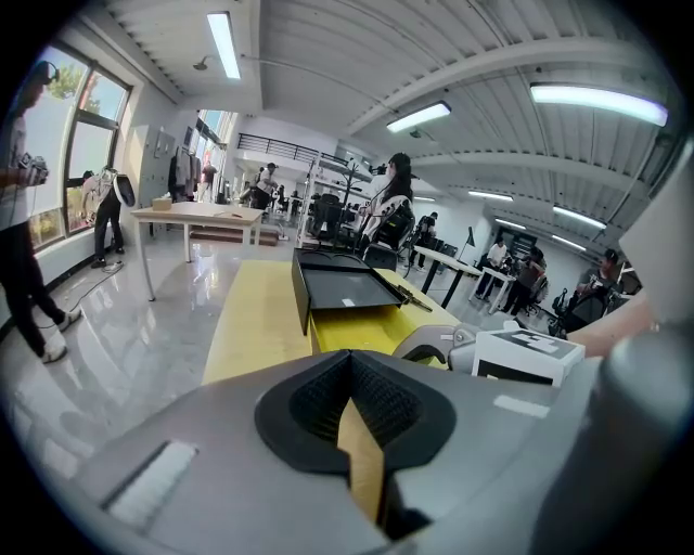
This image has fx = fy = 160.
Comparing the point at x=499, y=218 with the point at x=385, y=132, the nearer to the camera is the point at x=385, y=132.
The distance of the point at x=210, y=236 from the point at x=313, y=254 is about 8.66 metres.
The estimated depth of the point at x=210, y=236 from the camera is 6.47 metres.
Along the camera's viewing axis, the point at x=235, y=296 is 0.84 metres out.
